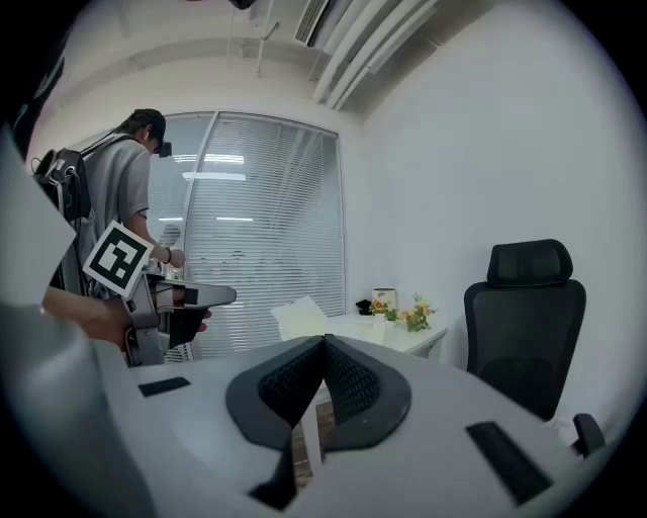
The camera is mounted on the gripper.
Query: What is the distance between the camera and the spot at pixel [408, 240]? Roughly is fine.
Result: 36 inches
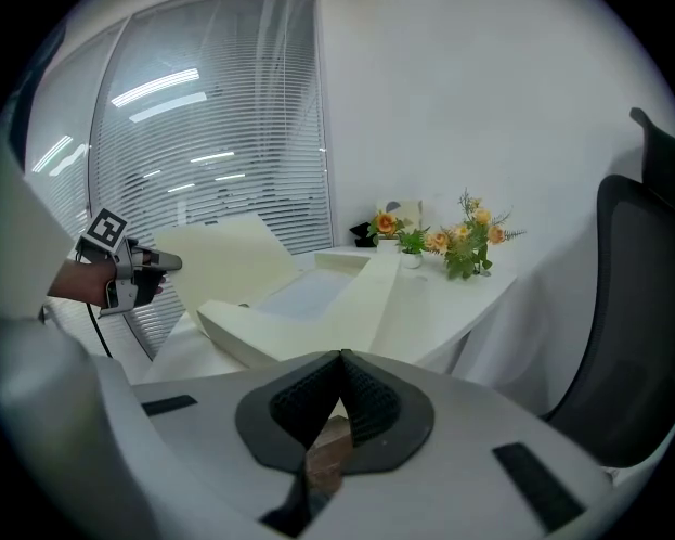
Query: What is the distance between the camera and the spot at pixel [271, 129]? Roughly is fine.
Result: 20 inches
